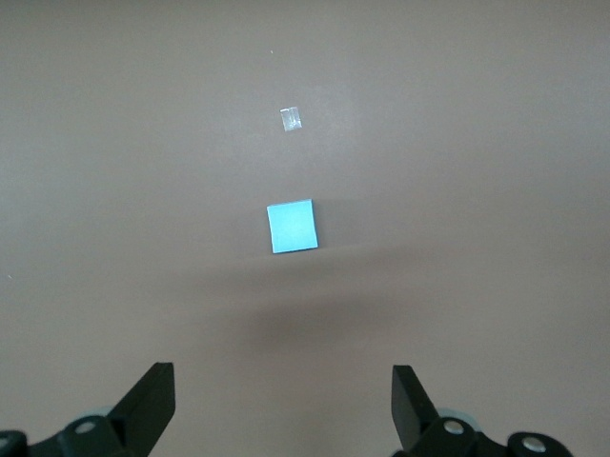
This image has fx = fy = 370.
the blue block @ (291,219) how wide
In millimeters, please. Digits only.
57
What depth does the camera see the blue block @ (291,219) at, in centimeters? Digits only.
48
